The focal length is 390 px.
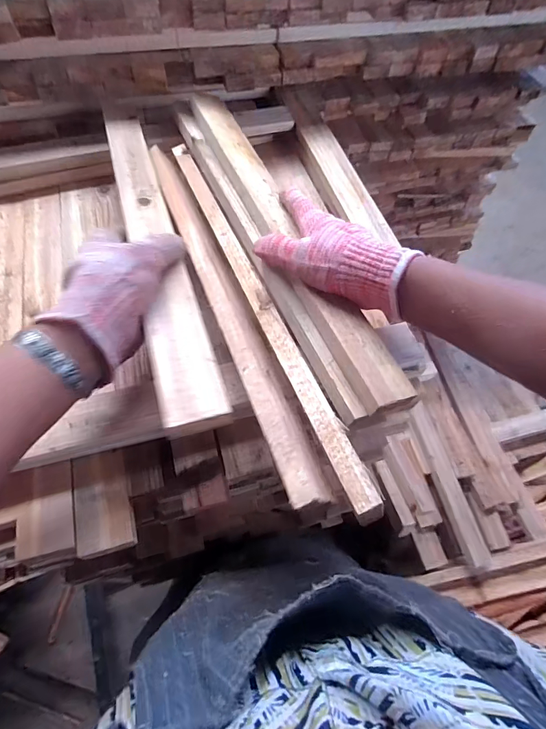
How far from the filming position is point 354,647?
231mm

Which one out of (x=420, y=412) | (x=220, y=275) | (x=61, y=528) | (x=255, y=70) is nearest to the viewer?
(x=61, y=528)

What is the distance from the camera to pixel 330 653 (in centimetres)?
22.7

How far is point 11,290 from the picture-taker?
42.6 centimetres

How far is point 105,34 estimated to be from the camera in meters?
0.476

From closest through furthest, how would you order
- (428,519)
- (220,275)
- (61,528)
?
(61,528), (220,275), (428,519)

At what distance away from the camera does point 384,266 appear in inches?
12.02

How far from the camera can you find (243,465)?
342 millimetres

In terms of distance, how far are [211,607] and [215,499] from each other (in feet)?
0.272

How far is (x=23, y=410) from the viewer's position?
24.4 cm

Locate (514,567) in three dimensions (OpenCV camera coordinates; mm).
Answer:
(414, 346, 671)

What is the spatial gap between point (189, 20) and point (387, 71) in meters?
0.293

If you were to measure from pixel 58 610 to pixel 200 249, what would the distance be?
2029mm

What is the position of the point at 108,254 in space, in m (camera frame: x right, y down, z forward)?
(-0.120, -0.081, 0.285)

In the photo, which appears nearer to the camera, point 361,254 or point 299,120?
point 361,254

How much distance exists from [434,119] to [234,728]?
849mm

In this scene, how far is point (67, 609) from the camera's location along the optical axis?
5.877 feet

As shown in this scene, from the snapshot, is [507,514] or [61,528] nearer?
[61,528]

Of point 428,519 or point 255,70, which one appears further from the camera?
point 428,519

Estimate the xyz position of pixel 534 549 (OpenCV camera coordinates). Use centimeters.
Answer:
(44.9, 31.6, 67.1)

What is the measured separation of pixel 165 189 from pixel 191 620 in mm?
419

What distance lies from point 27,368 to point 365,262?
0.252 m

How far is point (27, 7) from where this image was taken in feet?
1.461
